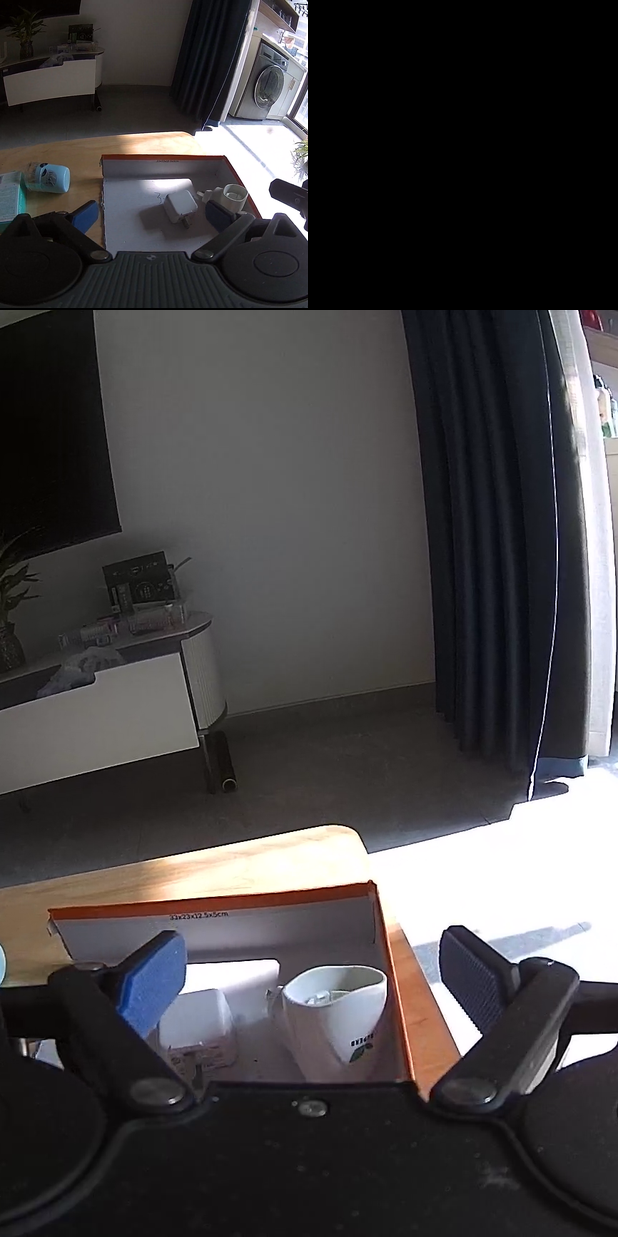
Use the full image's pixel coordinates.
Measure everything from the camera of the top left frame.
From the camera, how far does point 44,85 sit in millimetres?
841

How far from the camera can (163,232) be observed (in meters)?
0.232

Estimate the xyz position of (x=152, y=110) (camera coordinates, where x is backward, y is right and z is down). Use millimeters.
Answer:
(-1337, -10, -330)

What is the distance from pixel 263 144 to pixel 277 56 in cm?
89.8

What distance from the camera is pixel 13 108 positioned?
43.20 inches

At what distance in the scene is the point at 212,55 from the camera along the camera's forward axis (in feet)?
3.329

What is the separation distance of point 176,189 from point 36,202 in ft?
0.772

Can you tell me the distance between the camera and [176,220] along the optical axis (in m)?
0.237

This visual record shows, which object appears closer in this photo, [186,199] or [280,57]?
[186,199]

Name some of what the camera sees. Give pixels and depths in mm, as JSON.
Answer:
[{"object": "white charger", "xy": [180, 206], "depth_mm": 239}, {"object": "orange-edged box", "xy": [163, 158], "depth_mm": 295}]

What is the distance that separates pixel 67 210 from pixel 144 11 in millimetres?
1479

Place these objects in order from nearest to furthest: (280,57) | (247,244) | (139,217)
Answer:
(247,244)
(139,217)
(280,57)

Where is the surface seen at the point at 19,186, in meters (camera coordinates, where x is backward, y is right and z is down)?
(-0.210, -0.205, 0.048)

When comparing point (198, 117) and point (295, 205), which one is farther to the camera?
point (198, 117)

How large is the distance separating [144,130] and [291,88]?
1.987 m

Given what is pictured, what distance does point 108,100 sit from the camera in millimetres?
1365

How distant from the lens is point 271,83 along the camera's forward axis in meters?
1.415

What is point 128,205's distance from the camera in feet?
0.849
